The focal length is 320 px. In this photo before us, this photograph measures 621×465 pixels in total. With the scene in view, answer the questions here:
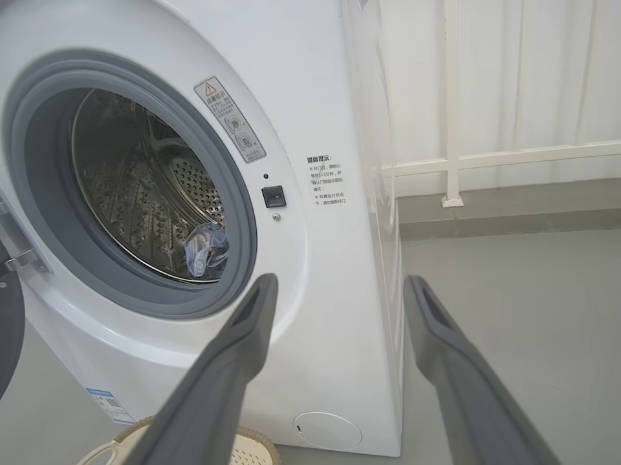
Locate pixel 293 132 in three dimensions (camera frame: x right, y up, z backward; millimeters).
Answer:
(-15, 84, -265)

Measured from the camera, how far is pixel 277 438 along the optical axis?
19.87 inches

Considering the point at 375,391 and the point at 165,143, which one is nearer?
the point at 375,391

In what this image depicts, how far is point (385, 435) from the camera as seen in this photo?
1.410 feet

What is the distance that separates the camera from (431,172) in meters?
1.049

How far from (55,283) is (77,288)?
3.9 cm

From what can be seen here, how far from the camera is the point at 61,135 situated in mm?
404

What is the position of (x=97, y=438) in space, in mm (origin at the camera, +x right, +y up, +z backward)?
(-423, -411, -634)

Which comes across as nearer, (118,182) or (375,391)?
(375,391)

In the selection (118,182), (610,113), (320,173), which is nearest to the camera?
(320,173)

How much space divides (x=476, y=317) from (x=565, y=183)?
28.31 inches

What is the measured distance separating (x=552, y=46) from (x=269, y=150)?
37.95 inches

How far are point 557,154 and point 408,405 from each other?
0.899 meters

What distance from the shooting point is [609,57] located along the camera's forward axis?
777 millimetres

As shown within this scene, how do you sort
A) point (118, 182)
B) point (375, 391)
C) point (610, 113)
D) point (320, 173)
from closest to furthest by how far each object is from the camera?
point (320, 173) → point (375, 391) → point (118, 182) → point (610, 113)

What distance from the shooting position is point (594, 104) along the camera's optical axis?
2.773ft

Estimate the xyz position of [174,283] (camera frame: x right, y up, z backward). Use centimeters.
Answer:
(-20.7, -7.8, -49.4)

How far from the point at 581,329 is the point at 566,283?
174 millimetres

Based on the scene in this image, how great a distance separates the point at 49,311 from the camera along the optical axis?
490 millimetres

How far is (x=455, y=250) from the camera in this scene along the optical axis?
3.195 feet

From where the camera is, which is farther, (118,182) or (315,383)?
(118,182)

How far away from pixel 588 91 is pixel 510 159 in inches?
10.51

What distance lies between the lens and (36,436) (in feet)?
2.209
